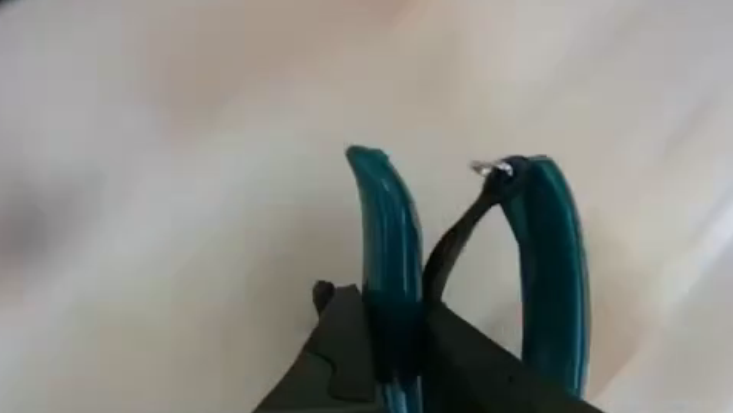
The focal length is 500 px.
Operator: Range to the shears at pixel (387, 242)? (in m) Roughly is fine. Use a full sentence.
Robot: From the lens, the shears at pixel (387, 242) are about 0.09 meters away.
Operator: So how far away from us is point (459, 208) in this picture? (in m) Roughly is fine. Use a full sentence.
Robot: The distance from the camera to point (459, 208) comes out to 0.14 meters.
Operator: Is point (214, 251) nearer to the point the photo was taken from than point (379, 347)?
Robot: nope
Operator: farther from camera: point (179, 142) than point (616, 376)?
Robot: nope
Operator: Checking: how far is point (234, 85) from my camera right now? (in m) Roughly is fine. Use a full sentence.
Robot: The z-distance from the camera to point (234, 85) is 0.12 meters.
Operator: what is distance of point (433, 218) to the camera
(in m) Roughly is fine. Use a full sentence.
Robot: Judging by eye, point (433, 218) is 0.14 meters from the camera.
